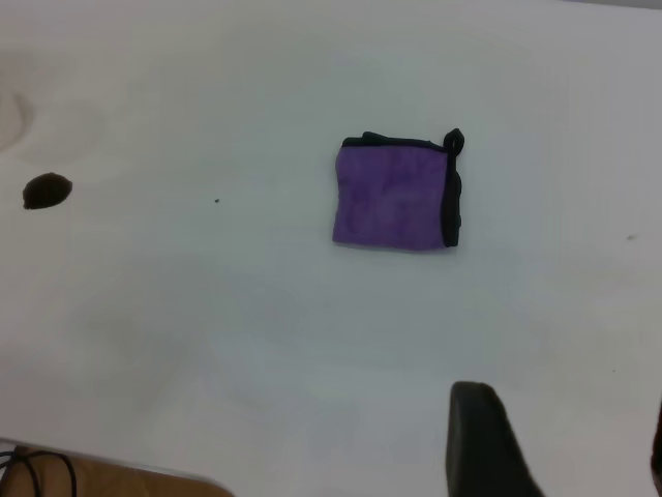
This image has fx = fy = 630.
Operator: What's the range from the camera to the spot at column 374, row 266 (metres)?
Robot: About 0.543 m.
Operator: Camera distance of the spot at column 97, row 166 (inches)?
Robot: About 24.3 in.
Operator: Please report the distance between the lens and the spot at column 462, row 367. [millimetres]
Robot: About 492 mm.
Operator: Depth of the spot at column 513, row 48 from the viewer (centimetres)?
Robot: About 67.8 cm.
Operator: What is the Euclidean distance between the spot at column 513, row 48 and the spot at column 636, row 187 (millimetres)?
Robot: About 207 mm.
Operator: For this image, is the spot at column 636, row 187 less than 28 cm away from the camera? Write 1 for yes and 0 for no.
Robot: 0
